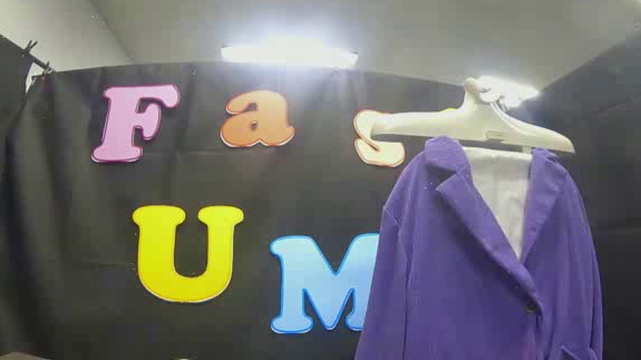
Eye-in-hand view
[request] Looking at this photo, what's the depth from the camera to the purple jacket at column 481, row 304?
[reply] 442 millimetres
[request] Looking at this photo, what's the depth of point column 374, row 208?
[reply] 1094 millimetres
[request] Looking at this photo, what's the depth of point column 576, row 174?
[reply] 964 millimetres
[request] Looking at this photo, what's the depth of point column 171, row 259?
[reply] 935 millimetres
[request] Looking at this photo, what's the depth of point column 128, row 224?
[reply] 937 millimetres
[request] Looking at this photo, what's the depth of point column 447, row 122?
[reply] 573 millimetres
